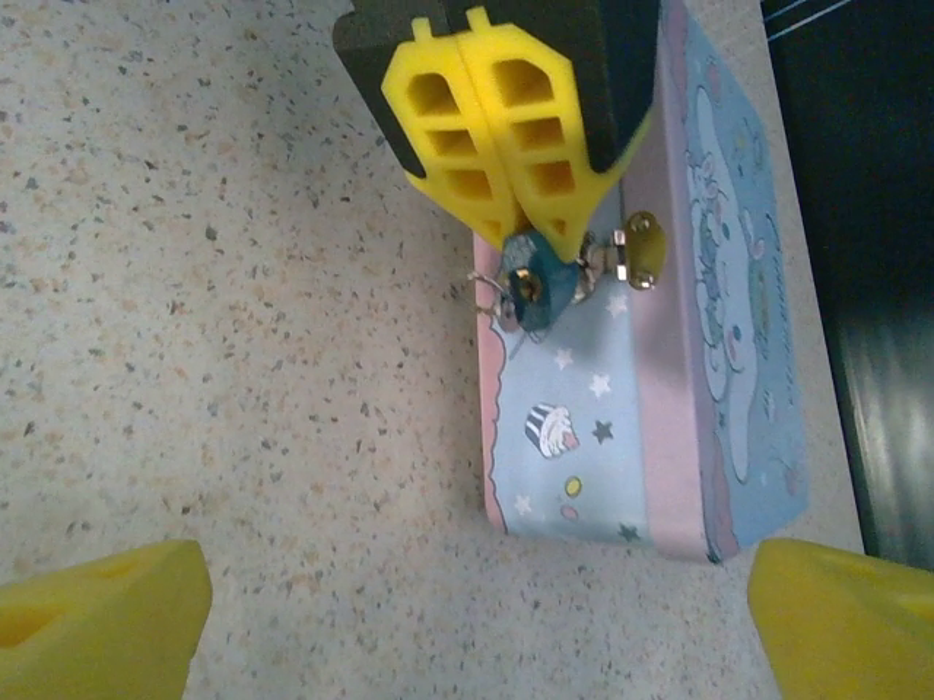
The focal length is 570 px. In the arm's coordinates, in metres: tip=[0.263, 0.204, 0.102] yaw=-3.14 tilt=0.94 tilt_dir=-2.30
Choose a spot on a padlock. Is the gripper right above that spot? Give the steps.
Padlock: at (533, 271)
Spot straight below the gripper: (253, 525)
Error right in the image ≈ 0.031 m
Error up in the image ≈ 0.062 m
Image right, in the arm's axes = (cos(yaw), sin(yaw)) = (cos(-3.14), sin(-3.14)) = (-1.000, -0.002)
Image up, in the arm's axes = (-sin(yaw), cos(yaw)) = (0.002, -1.000)
Move = error right · image right + error up · image up = 0.031 · (-1.000, -0.002) + 0.062 · (0.002, -1.000) = (-0.031, -0.062) m
New position = tip + move = (0.263, 0.204) + (-0.031, -0.062) = (0.232, 0.142) m
Distance to move = √((-0.031)² + (-0.062)²) = 0.069 m
Lined up (within 0.02 m)? 0.069 ≥ 0.02, so no
